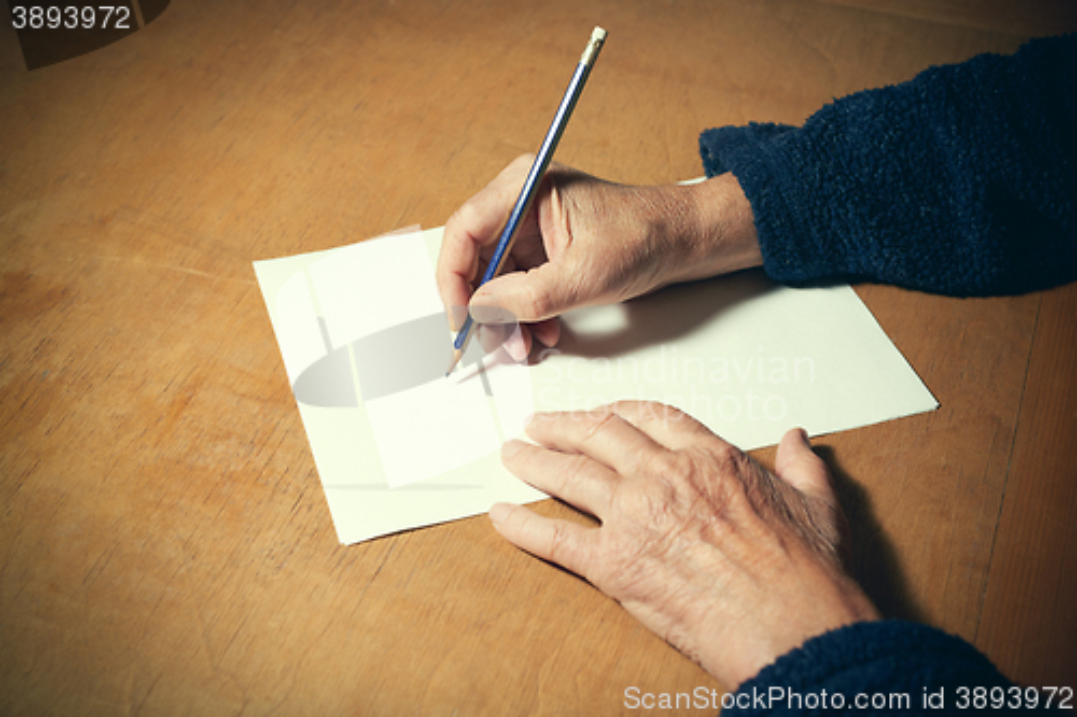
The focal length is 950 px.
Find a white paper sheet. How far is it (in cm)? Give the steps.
Location: (597, 358)
Opposite edges: (294, 384), (907, 364)
Size in pixels = sqrt((907 - 294)^2 + (384 - 364)^2) = 613 px
Physical size ≈ 27.3 cm
Depth = focal length * physical size / size in pixels = 950 * 27.3 / 613 = 42.3 cm
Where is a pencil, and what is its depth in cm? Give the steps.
Location: (533, 179)
Opposite edges: (446, 373), (602, 29)
Size in pixels = sqrt((602 - 446)^2 + (373 - 29)^2) = 378 px
Physical size ≈ 16.1 cm
Depth = focal length * physical size / size in pixels = 950 * 16.1 / 378 = 40.5 cm
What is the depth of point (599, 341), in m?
0.438
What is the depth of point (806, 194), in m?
0.454
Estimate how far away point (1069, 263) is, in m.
0.461
